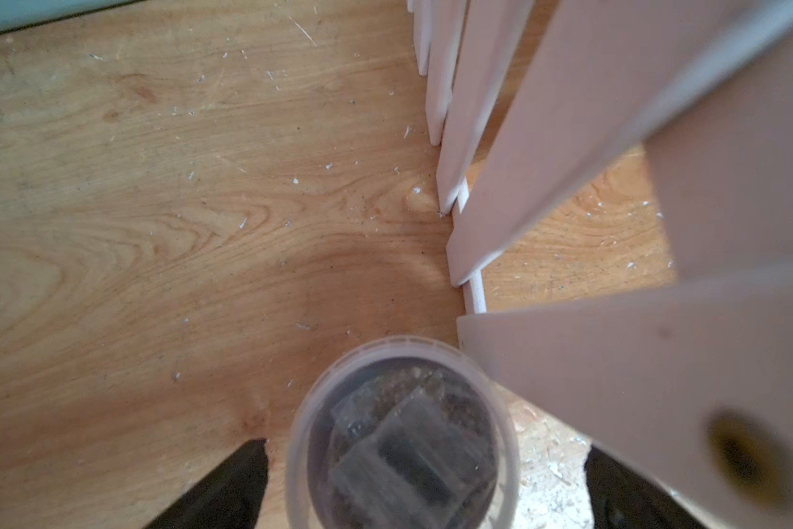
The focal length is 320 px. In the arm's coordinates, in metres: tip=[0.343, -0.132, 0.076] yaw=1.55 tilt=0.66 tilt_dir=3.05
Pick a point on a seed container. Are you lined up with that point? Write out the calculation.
Seed container: pixel (403, 457)
Spot straight below the gripper: (422, 451)
Gap right in the image ~ -0.006 m
Gap up in the image ~ -0.001 m
Image right, in the arm's axes = (cos(yaw), sin(yaw)) = (cos(1.55), sin(1.55)) = (0.021, 1.000)
Image up, in the arm's axes = (-sin(yaw), cos(yaw)) = (-1.000, 0.021)
Move = gap right * image right + gap up * image up = -0.006 * (0.021, 1.000) + (-0.001) * (-1.000, 0.021) = (0.001, -0.006) m
Goal = tip + move = (0.343, -0.132) + (0.001, -0.006) = (0.344, -0.138) m
Distance to move = sqrt(0.001**2 + (-0.006)**2) = 0.006 m
Lined up (within 0.02 m)? 0.006 < 0.02, so yes
